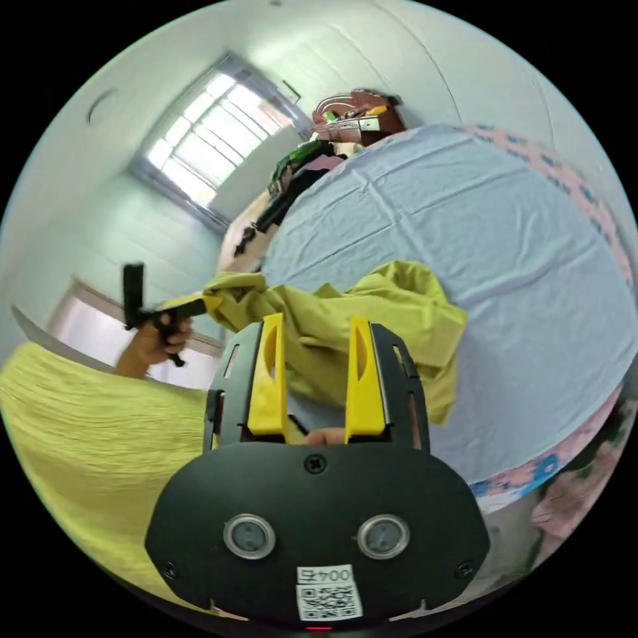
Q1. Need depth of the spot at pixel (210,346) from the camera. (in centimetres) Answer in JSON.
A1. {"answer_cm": 217.3}

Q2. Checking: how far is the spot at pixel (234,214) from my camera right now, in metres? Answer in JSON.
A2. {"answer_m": 3.085}

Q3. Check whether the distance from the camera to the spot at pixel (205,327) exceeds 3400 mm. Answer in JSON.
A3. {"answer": false}

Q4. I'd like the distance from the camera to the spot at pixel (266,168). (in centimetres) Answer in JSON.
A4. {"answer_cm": 257.9}

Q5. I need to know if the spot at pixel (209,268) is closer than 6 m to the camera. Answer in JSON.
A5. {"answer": true}

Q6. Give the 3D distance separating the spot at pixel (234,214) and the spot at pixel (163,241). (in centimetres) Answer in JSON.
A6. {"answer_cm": 151.2}

